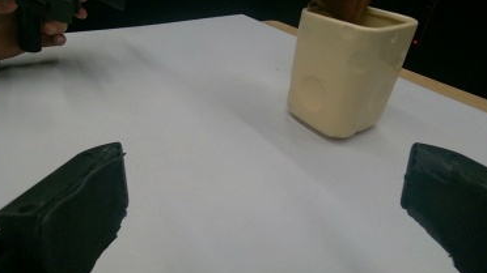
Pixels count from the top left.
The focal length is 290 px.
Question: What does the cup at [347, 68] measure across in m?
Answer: Roughly 0.098m

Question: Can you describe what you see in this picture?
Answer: Two dark gripper fingers are spread apart over a white tabletop, with a cream-coloured container holding something brown at the upper right and part of a hand holding a dark object at the upper left.

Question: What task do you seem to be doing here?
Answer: Possibly reaching for the cream-coloured container, though it's not certain.

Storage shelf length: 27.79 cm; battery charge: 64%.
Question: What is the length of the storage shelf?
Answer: 27.79 cm

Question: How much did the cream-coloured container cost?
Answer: I can't tell its price from the photo.

